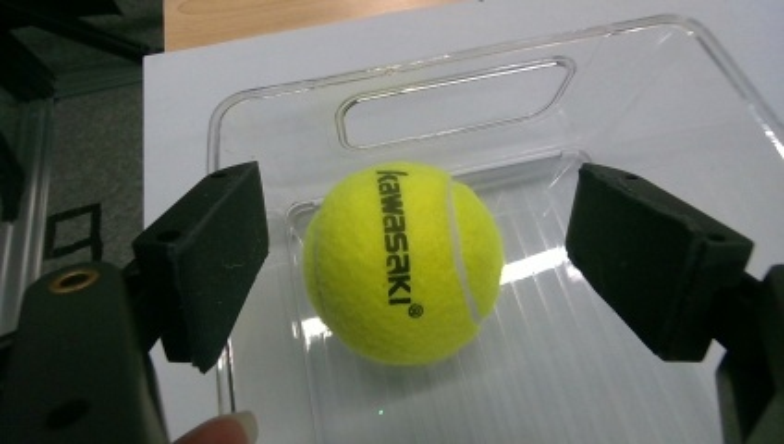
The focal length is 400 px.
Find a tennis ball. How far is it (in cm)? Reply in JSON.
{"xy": [404, 254], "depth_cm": 10.9}
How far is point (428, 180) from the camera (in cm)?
11.9
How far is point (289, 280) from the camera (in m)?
0.17
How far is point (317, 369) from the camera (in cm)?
16.0
